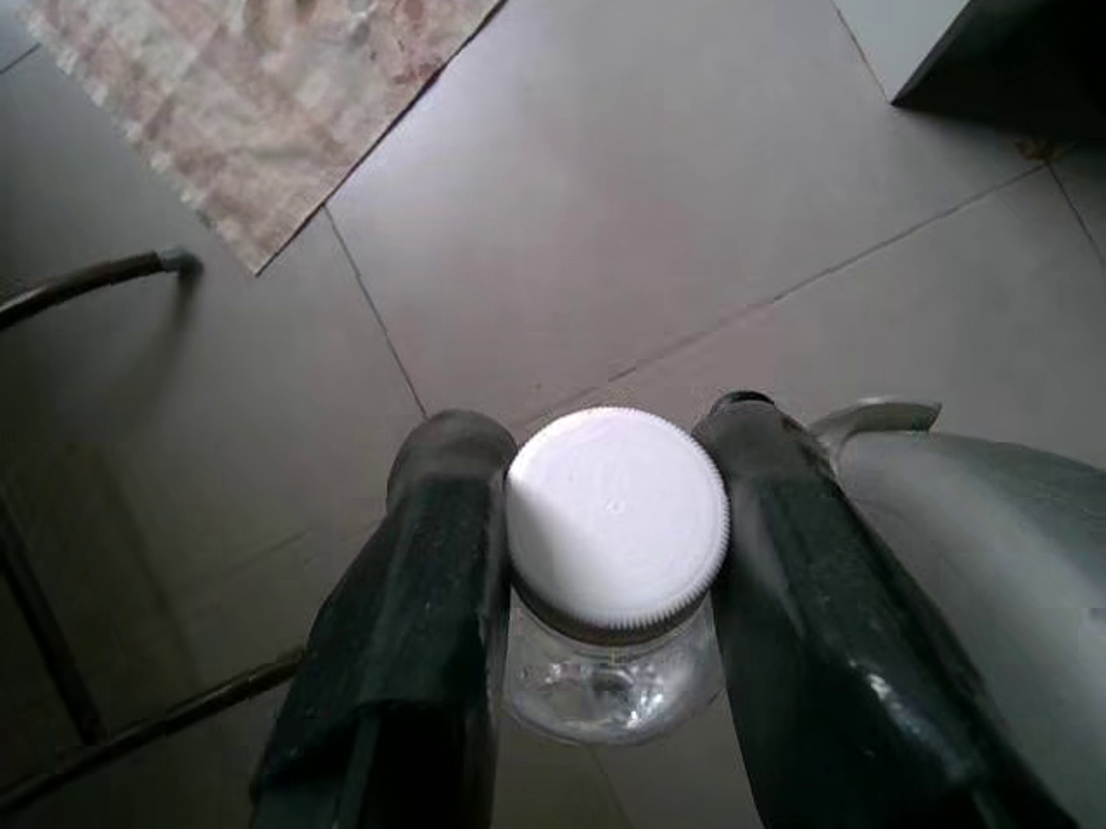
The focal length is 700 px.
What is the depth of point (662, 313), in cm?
63.2
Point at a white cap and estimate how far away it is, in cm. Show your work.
Pixel: (617, 517)
Edge pixels: (612, 407), (623, 632)
Span in the image = sqrt((623 - 612)^2 + (632 - 407)^2) = 225 px
True span ≈ 2.7 cm
Depth = focal length * true span / span in the image = 700 * 2.7 / 225 = 8.4 cm
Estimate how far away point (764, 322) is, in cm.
61.7
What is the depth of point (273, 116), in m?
0.69
